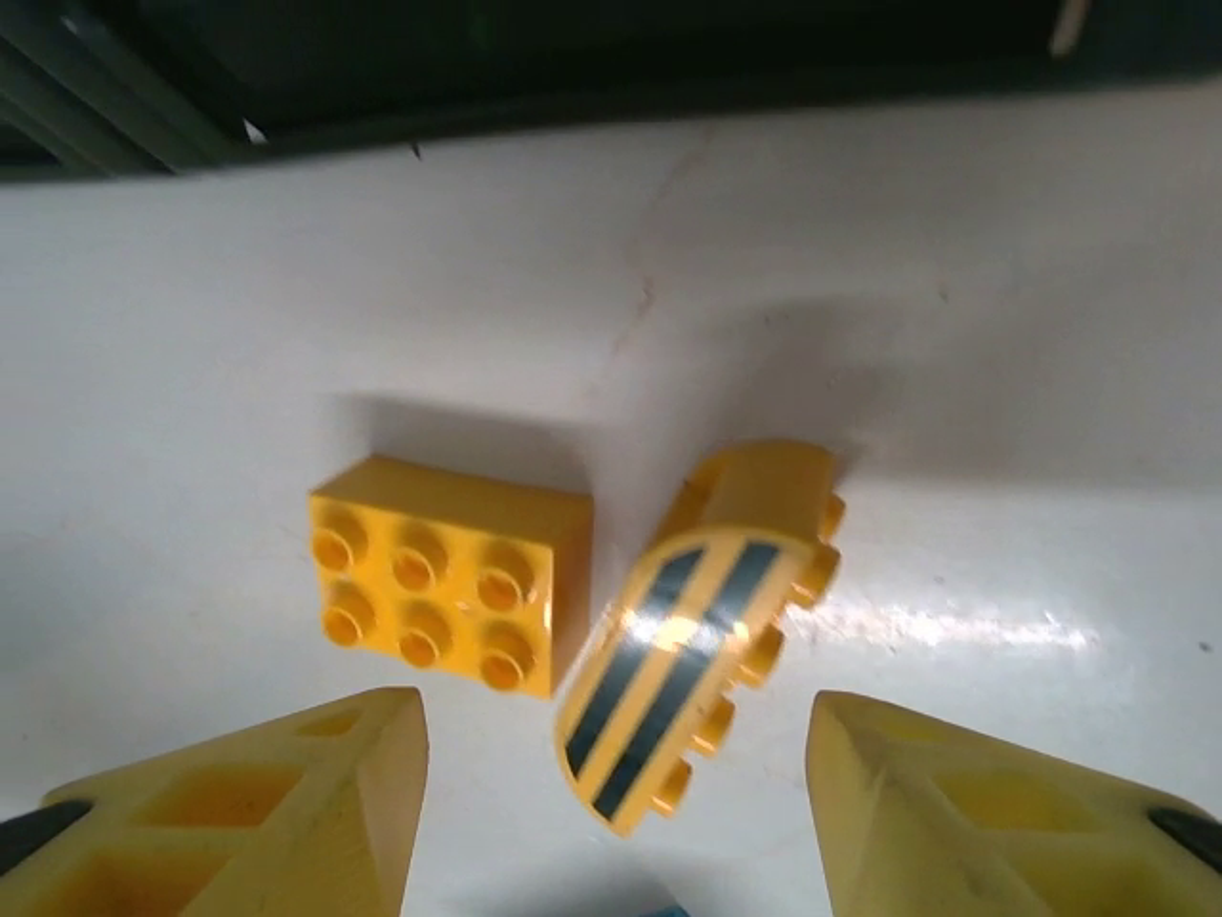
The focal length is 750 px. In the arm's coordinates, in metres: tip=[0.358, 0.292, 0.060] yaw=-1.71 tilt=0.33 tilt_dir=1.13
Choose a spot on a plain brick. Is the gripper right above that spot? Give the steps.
Plain brick: pixel (449, 574)
Going straight down, the gripper lands at: (646, 667)
Offset right in the picture: about -0.038 m
Offset up in the picture: about 0.001 m
Picture right, in the arm's axes = (cos(yaw), sin(yaw)) = (cos(-1.71), sin(-1.71)) = (-0.139, -0.990)
Picture up, in the arm's axes = (-sin(yaw), cos(yaw)) = (0.990, -0.139)
Move = offset right * picture right + offset up * picture up = -0.038 * (-0.139, -0.990) + 0.001 * (0.990, -0.139) = (0.006, 0.037) m
Goal = tip + move = (0.358, 0.292) + (0.006, 0.037) = (0.364, 0.329) m
Length of the move = sqrt(0.006^2 + 0.037^2) = 0.037 m
Lined up (within 0.02 m)? 0.037 >= 0.02, so no
